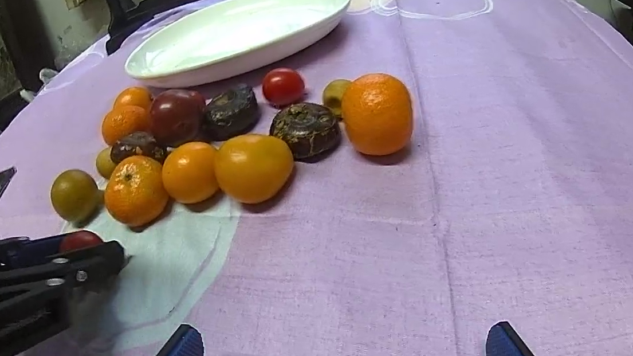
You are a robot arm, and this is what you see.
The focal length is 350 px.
With the camera turning rightward, would whatever is at the centre of the current view leave the shot later or earlier than the dimpled orange citrus fruit at [136, 197]?
(A) later (B) earlier
=> A
Which side edge of the image is the smooth orange fruit at [377, 114] not nearer to than the dimpled orange citrus fruit at [136, 197], left or right?
(A) left (B) right
=> A
